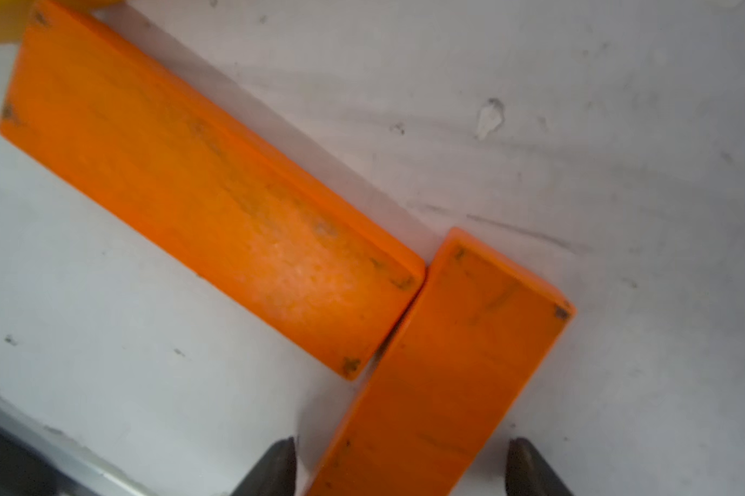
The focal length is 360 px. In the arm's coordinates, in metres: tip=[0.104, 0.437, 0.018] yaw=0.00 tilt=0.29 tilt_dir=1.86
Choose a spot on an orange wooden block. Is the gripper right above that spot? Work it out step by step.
Orange wooden block: pixel (100, 114)
Going straight down, the gripper lands at: (402, 458)
Error right in the image ≈ -0.059 m
Error up in the image ≈ 0.078 m
Image right, in the arm's axes = (cos(yaw), sin(yaw)) = (cos(0.00), sin(0.00)) = (1.000, 0.000)
Image up, in the arm's axes = (-sin(yaw), cos(yaw)) = (0.000, 1.000)
Move = error right × image right + error up × image up = -0.059 × (1.000, 0.000) + 0.078 × (0.000, 1.000) = (-0.059, 0.078) m
Target = tip + move = (0.104, 0.437) + (-0.059, 0.078) = (0.045, 0.515) m
Distance to move = √((-0.059)² + 0.078²) = 0.098 m
Lined up (within 0.02 m)? 0.098 ≥ 0.02, so no
